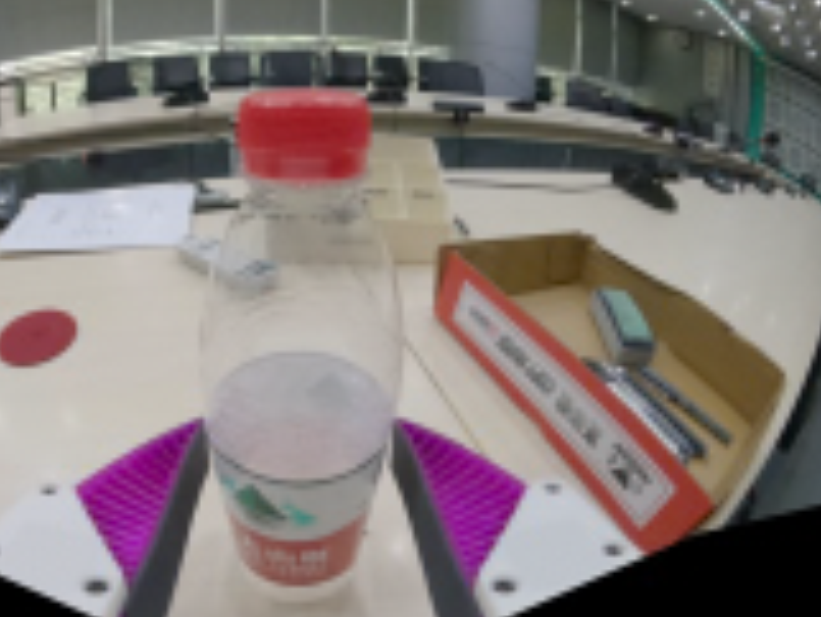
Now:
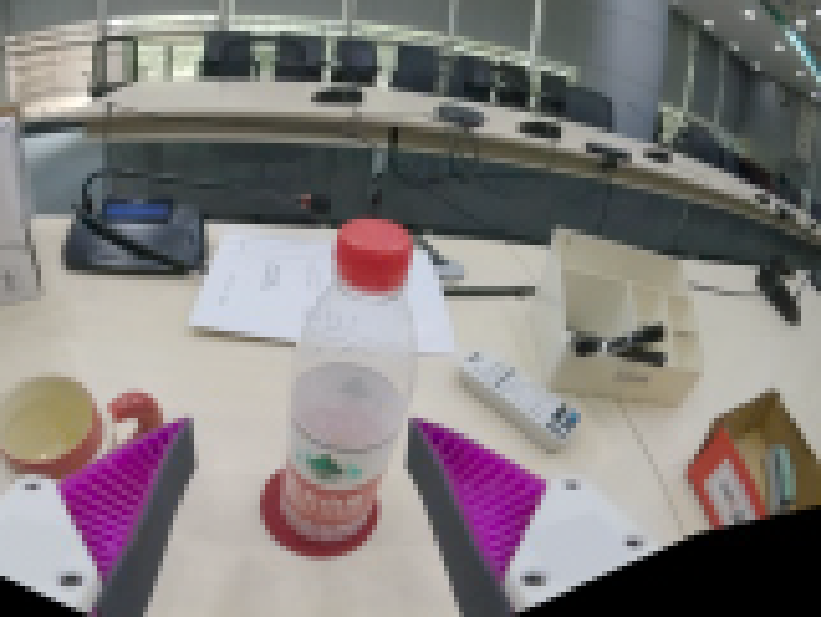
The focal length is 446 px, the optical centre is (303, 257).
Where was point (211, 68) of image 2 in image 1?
[92, 98]
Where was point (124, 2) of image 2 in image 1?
[11, 46]
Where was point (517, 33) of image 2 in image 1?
[393, 24]
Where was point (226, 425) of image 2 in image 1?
out of view
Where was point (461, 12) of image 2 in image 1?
[332, 12]
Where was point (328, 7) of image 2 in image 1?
[202, 25]
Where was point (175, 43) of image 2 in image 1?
[59, 79]
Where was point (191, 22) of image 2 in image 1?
[73, 58]
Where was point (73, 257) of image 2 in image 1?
out of view
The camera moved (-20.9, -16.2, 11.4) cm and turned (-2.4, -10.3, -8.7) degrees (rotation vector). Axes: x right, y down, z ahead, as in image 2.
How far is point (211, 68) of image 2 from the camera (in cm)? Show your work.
Same point in image 1: (92, 98)
Lens distortion: too large to triangulate
Estimated depth ≈ 425.6 cm
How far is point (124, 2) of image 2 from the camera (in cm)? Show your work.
Same point in image 1: (11, 46)
Lens distortion: too large to triangulate
Estimated depth ≈ 402.7 cm
